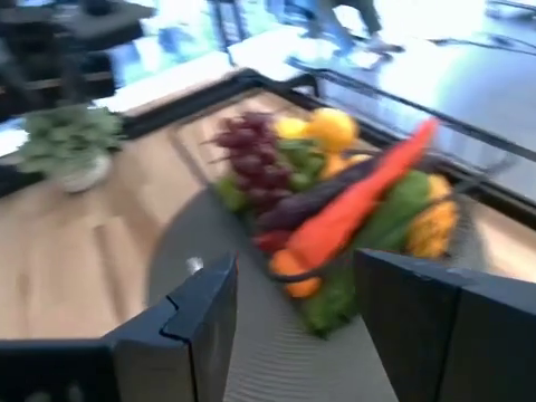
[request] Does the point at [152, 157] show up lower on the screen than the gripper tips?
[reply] No.
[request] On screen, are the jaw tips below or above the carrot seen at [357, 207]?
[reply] In the photo, the jaw tips are below the carrot seen at [357, 207].
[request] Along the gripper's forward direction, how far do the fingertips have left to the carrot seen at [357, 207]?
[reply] Around 6.4 inches forward.
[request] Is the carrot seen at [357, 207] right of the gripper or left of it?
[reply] right
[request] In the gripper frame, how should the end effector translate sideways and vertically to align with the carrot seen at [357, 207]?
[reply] Move the gripper 2.4 inches right and 1.8 inches down.
